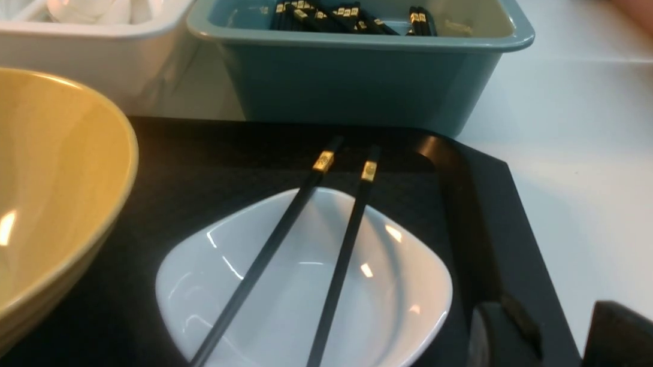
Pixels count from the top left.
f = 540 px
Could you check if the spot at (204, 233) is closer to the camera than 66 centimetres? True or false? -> True.
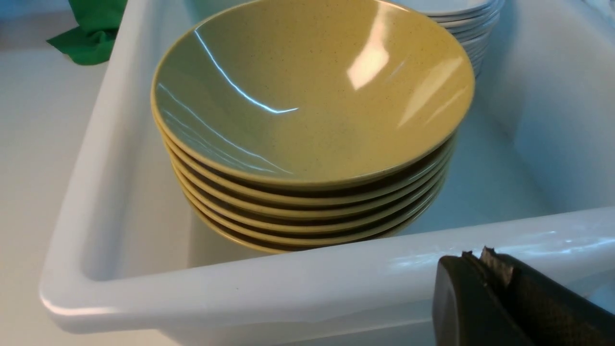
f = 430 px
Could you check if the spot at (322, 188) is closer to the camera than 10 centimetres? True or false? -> False.
